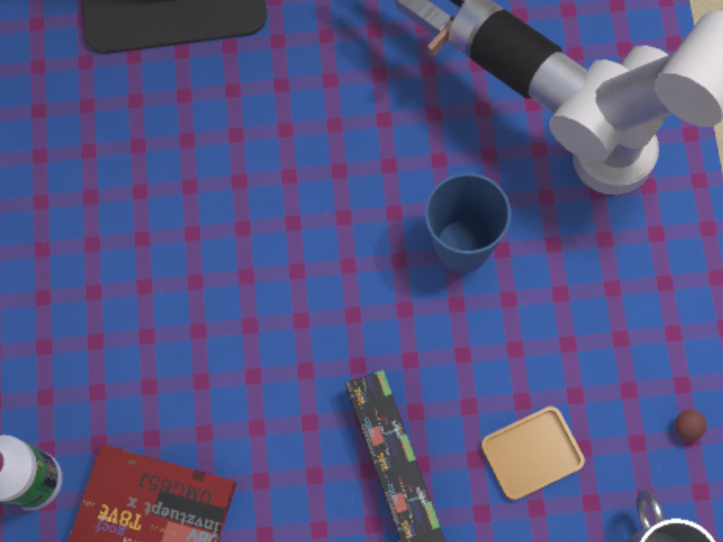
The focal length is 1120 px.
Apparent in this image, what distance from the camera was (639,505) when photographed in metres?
1.129

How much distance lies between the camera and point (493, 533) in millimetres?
1165

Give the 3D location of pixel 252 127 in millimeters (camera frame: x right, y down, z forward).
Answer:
(-127, -167, 1321)

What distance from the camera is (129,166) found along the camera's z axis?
1.312m

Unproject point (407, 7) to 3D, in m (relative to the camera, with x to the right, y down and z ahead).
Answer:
(0.049, -0.281, 1.218)

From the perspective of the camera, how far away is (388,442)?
1.165m

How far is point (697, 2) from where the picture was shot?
2096 mm

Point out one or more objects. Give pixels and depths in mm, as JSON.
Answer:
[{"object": "tray", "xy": [532, 453], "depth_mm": 1187}, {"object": "box", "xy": [396, 469], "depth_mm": 1156}]

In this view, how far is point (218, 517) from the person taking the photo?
1162 millimetres

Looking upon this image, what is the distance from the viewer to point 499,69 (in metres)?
1.171

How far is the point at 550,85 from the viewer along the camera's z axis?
3.751 feet
